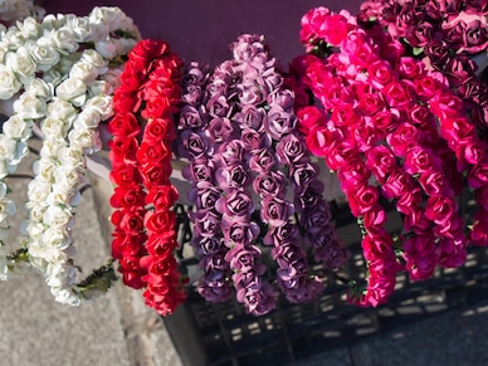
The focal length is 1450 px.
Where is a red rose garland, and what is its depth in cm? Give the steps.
Pixel: (150, 171)
Edges: (145, 40), (152, 307)
Span in the image = √((152 - 145)² + (307 - 40)²) = 267 px
Actual span ≈ 14.9 cm
Distance from the camera = focal length · actual span / span in the image = 1450 · 14.9 / 267 = 80.9 cm
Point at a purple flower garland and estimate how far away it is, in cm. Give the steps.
Pixel: (271, 166)
Edges: (250, 35), (308, 299)
Span in the image = √((308 - 250)² + (299 - 35)²) = 270 px
Actual span ≈ 15.0 cm
Distance from the camera = focal length · actual span / span in the image = 1450 · 15.0 / 270 = 80.6 cm
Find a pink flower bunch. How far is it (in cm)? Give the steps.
Pixel: (396, 149)
Edges: (323, 8), (454, 264)
Span in the image = √((454 - 323)² + (264 - 8)²) = 288 px
Actual span ≈ 16.0 cm
Distance from the camera = focal length · actual span / span in the image = 1450 · 16.0 / 288 = 80.6 cm
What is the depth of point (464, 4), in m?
0.826
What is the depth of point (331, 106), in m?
0.806
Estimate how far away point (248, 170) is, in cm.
80.1
